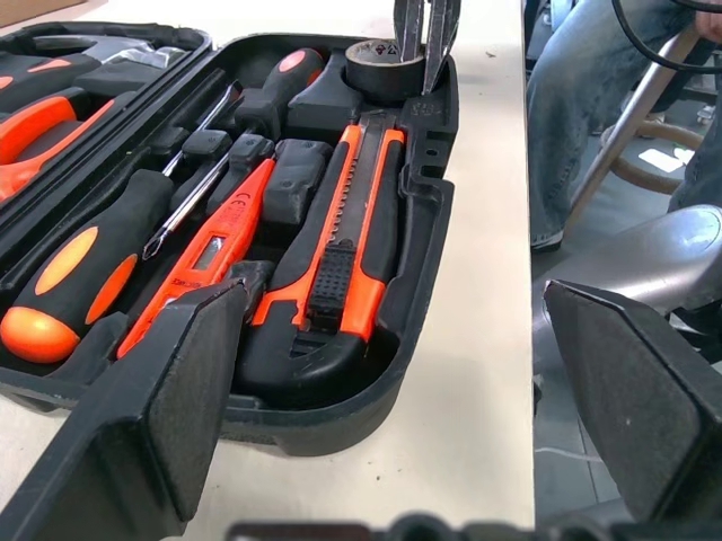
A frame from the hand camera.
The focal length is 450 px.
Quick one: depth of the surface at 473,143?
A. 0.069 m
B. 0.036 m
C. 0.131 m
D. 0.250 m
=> D.
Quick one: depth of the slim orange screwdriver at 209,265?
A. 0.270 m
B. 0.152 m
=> B.
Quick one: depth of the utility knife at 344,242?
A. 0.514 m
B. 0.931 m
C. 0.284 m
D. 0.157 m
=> D.
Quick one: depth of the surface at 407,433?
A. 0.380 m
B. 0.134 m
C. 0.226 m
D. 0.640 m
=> B.
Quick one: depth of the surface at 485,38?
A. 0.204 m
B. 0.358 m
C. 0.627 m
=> B.
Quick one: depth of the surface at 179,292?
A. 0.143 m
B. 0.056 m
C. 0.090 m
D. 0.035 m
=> A.
